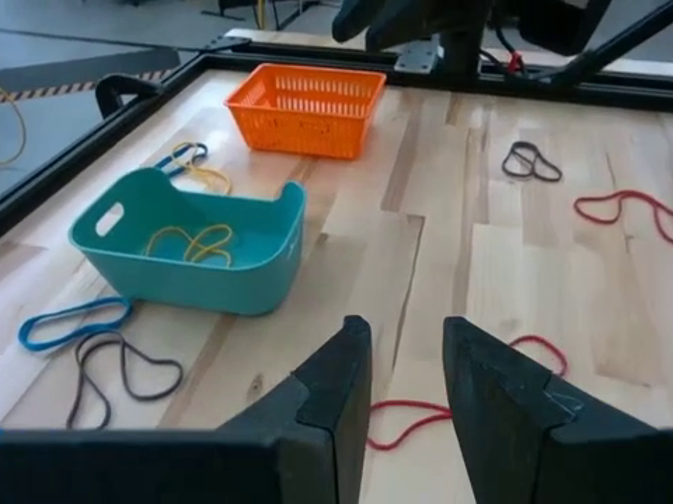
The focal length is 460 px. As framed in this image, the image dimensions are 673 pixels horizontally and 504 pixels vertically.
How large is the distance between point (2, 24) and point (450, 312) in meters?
4.498

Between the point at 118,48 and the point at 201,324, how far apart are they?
3.497m

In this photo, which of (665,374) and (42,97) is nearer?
(665,374)

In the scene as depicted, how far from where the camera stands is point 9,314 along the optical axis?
1.144 ft

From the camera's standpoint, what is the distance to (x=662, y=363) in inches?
11.33

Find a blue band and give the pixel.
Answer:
(66, 321)

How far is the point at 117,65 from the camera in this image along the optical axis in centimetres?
297.6

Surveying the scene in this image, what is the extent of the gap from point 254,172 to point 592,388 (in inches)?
14.16

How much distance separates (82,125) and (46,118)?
0.226m

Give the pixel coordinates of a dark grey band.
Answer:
(124, 377)

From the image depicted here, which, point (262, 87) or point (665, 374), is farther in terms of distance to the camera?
point (262, 87)

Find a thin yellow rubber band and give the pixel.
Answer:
[199,244]

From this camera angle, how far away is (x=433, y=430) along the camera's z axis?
265 millimetres

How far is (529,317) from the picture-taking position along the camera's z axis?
1.058 feet

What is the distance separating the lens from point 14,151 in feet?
7.272

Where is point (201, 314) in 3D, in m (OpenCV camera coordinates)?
(-0.098, 0.046, 0.340)

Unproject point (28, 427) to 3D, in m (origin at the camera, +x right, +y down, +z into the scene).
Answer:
(-0.183, 0.105, 0.280)

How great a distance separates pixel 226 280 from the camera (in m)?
0.296

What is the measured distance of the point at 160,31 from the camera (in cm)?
340.8

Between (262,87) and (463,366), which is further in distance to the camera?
(262,87)
